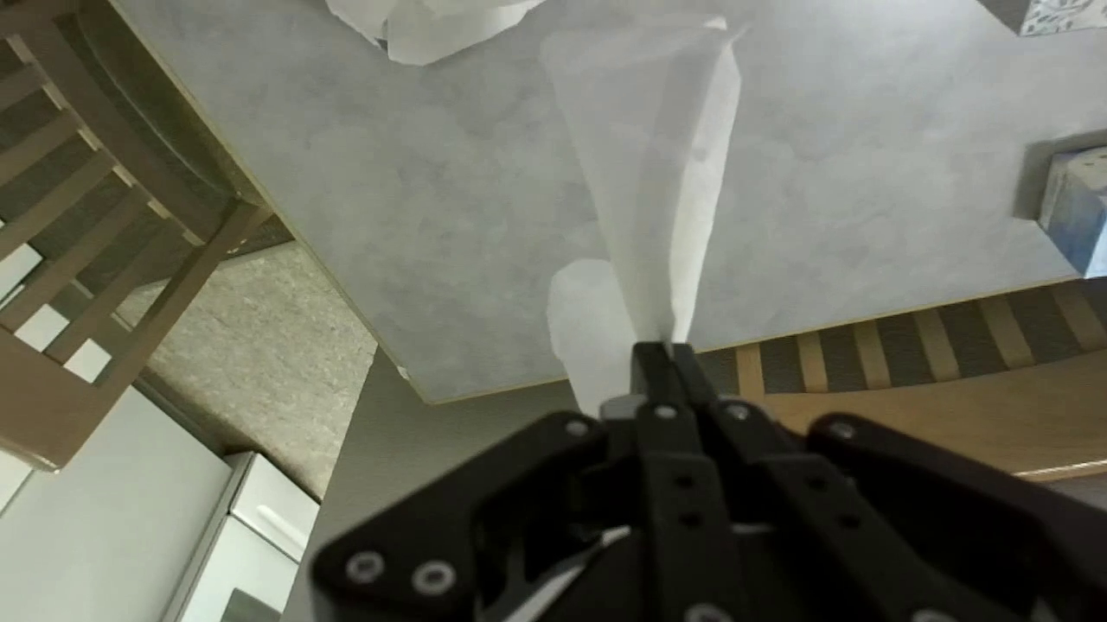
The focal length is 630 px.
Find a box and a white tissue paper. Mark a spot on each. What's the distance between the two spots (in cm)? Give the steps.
Box: pixel (1074, 206), depth ≈ 49.4 cm
White tissue paper: pixel (647, 80), depth ≈ 18.4 cm
Offset in the image plane ≈ 37.9 cm
Depth offset = 49.4 − 18.4 = 31.0 cm
Total distance = √(offset in the image plane² + depth offset²) = √(37.9² + 31.0²) = 49.0 cm
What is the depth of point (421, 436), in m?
0.974
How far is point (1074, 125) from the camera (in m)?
0.494
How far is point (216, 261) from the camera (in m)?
0.973
